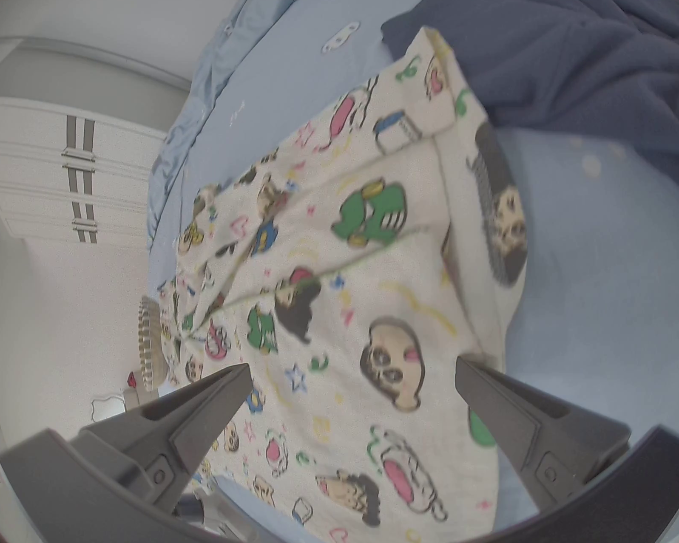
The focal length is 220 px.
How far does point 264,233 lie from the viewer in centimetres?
20.2

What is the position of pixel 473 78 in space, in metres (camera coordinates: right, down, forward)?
(0.067, -0.096, 0.076)

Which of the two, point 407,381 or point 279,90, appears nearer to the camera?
point 407,381

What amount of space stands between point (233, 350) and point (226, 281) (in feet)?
0.259

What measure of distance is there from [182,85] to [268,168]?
1.750 metres

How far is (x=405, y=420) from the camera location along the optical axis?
107 mm

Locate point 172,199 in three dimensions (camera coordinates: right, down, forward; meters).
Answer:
(-0.576, -0.240, 0.632)

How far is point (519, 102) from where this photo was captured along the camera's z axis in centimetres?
6.1

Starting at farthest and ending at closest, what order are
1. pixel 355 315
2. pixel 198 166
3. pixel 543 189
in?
1. pixel 198 166
2. pixel 355 315
3. pixel 543 189

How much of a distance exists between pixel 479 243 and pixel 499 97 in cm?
7.0

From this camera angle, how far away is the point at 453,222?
0.324 ft

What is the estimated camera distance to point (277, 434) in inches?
7.27

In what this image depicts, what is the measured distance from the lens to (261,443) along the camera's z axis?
0.203m

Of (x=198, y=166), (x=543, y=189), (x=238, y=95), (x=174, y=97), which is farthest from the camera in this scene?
(x=174, y=97)

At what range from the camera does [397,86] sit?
102 mm

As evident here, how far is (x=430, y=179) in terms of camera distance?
106 millimetres

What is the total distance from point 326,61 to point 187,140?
0.599 m

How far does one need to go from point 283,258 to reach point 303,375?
0.091 metres

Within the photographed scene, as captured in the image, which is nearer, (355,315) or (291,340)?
(355,315)

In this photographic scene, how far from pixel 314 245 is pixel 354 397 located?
0.325ft

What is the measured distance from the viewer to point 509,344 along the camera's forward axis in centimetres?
8.2

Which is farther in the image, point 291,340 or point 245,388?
point 291,340

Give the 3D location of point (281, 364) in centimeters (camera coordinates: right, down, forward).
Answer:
(-4.8, 7.6, 17.2)
